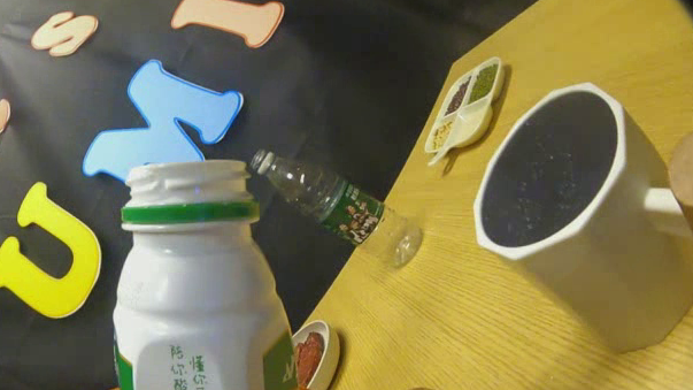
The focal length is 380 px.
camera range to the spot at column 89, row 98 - 73 centimetres
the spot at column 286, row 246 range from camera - 75 centimetres
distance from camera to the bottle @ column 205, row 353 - 8 centimetres
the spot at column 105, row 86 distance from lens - 75 centimetres
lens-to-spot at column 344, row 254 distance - 77 centimetres
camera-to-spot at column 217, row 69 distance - 80 centimetres
